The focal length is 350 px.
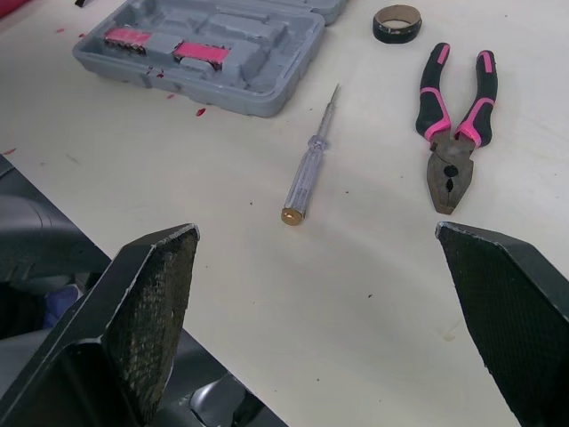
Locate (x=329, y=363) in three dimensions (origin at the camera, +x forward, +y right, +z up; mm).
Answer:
(173, 22, -75)

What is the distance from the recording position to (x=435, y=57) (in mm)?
280

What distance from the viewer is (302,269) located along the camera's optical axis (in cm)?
20.1

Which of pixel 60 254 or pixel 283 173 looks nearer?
pixel 283 173

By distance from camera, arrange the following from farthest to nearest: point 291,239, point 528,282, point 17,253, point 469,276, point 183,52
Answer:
point 17,253
point 183,52
point 291,239
point 469,276
point 528,282

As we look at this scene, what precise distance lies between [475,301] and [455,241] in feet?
0.055

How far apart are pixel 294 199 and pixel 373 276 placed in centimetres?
6.9

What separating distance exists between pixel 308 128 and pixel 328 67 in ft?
0.241

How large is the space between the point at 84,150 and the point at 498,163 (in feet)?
0.960

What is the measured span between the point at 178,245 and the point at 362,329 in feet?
0.416

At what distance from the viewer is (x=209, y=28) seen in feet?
1.041

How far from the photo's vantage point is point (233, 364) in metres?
0.177

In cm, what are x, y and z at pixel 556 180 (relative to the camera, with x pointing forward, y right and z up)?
(21.5, 17.0, 2.1)

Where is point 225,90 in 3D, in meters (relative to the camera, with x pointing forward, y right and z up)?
(0.267, -0.046, 0.095)

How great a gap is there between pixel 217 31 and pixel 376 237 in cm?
24.0

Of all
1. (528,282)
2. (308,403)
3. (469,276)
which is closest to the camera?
(528,282)

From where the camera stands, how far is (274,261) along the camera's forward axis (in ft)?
0.671

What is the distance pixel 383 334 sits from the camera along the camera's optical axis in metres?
0.177

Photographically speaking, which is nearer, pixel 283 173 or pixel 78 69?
pixel 283 173

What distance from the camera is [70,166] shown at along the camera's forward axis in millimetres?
254

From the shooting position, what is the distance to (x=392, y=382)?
6.45 inches

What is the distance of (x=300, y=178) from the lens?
23.4 centimetres

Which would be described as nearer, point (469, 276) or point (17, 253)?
point (469, 276)
